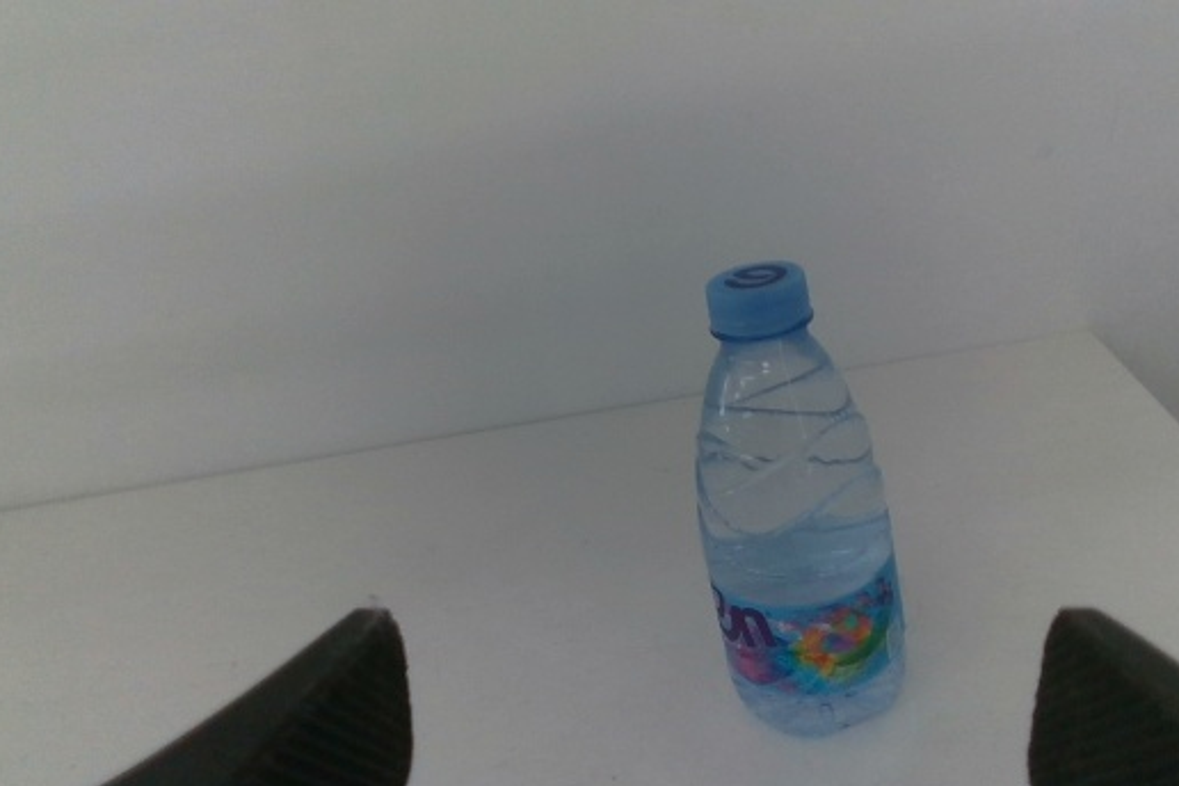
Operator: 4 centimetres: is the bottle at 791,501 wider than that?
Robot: Yes.
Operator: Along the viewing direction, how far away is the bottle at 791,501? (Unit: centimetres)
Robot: 33.2
